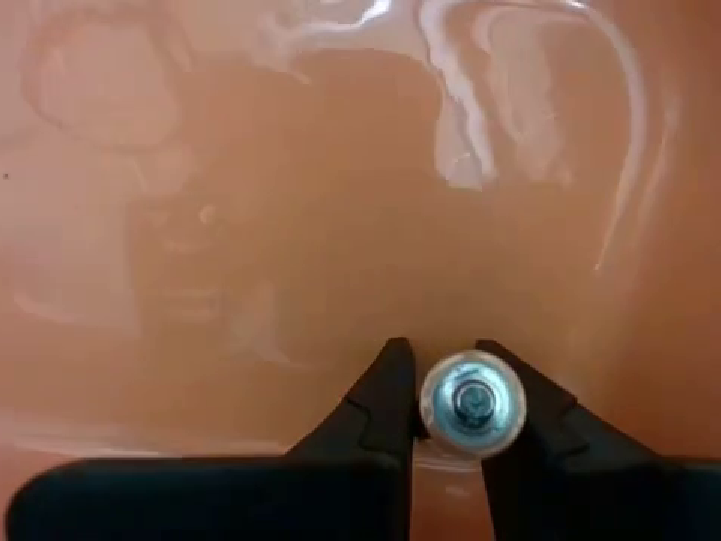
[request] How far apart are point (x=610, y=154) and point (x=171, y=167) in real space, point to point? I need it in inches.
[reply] I get 3 in.
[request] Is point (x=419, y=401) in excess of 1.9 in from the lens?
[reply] Yep.
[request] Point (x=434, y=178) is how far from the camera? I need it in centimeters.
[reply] Point (x=434, y=178) sits about 10 cm away.
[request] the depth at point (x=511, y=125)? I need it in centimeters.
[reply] It's about 10 cm away.
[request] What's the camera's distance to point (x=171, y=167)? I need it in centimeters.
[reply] It's about 10 cm away.
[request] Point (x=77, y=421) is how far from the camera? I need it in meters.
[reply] Roughly 0.11 m from the viewpoint.
